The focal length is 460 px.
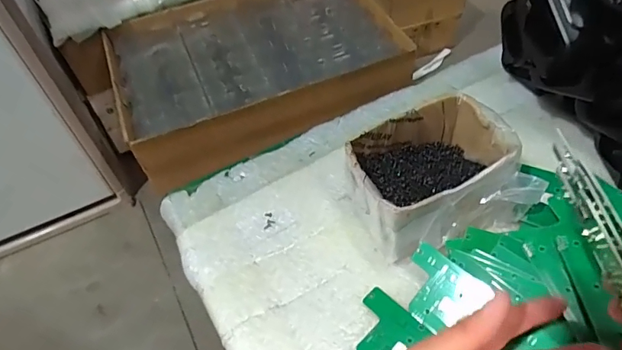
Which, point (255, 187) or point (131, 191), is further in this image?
point (131, 191)

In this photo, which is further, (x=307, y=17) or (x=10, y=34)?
(x=307, y=17)

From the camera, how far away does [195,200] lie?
44.6 cm

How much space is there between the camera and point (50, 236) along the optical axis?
1.422 metres

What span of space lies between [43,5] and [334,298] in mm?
1290

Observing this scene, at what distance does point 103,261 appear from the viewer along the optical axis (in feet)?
4.599

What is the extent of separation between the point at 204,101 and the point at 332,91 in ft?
1.014

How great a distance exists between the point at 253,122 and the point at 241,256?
2.231 feet

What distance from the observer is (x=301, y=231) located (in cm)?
41.4

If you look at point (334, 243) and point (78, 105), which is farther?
point (78, 105)

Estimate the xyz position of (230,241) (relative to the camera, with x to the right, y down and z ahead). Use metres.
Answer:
(-0.072, 0.060, 0.409)

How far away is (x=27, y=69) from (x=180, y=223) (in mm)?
908

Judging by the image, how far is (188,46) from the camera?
4.111 feet

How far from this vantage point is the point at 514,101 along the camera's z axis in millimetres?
496

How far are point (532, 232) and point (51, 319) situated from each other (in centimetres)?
136.7

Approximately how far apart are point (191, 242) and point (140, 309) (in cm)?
97.4

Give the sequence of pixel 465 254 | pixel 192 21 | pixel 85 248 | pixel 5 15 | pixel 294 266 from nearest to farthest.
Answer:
pixel 465 254
pixel 294 266
pixel 5 15
pixel 192 21
pixel 85 248

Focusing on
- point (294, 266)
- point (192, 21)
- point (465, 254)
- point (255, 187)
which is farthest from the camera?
point (192, 21)

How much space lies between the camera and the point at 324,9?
135.4 centimetres

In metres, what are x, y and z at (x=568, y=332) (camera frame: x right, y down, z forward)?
(0.179, 0.110, 0.309)

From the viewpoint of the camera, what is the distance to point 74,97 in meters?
1.301

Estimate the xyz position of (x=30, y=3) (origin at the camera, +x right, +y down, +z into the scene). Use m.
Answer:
(-0.799, -0.487, 1.346)

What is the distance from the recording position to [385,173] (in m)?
0.383
